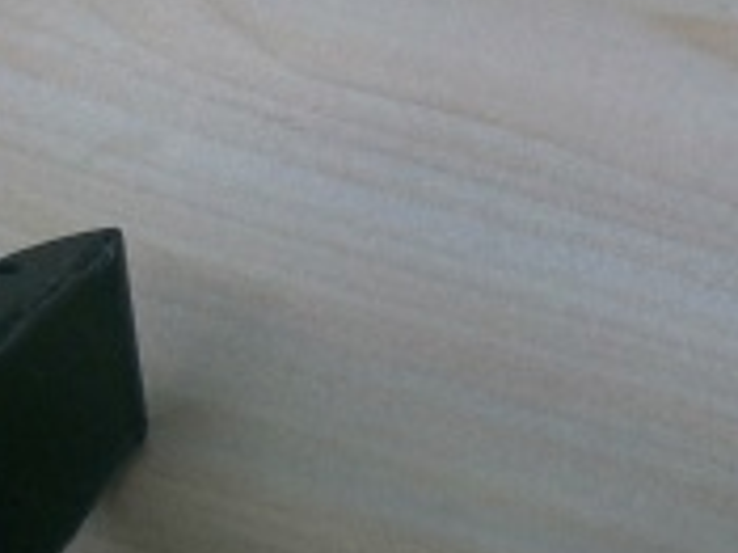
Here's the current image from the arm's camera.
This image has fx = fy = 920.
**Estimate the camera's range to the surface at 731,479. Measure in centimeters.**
The depth is 9.6 centimeters.

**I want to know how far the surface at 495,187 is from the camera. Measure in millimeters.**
Roughly 112 millimeters.

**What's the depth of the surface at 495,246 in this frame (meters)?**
Its depth is about 0.109 meters.

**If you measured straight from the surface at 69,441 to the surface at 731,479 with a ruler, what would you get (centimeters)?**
My estimate is 6.5 centimeters.

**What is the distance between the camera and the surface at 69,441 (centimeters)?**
Roughly 7.8 centimeters from the viewpoint.

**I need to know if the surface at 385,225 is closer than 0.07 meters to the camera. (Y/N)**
N.

